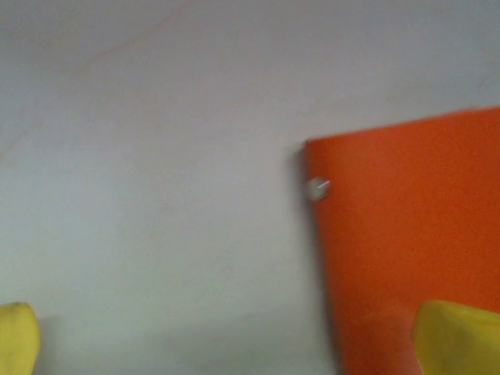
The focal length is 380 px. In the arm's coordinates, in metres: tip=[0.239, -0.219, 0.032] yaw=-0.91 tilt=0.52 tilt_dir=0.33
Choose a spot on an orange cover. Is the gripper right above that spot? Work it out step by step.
Orange cover: pixel (420, 215)
Spot straight below the gripper: (212, 300)
Gap right in the image ≈ 0.060 m
Gap up in the image ≈ 0.025 m
Image right, in the arm's axes = (cos(yaw), sin(yaw)) = (cos(-0.91), sin(-0.91)) = (0.614, -0.790)
Image up, in the arm's axes = (-sin(yaw), cos(yaw)) = (0.790, 0.614)
Move = gap right × image right + gap up × image up = 0.060 × (0.614, -0.790) + 0.025 × (0.790, 0.614) = (0.057, -0.032) m
New position = tip + move = (0.239, -0.219) + (0.057, -0.032) = (0.296, -0.251) m
Distance to move = √(0.057² + (-0.032)²) = 0.065 m
Lined up (within 0.02 m)? 0.065 ≥ 0.02, so no
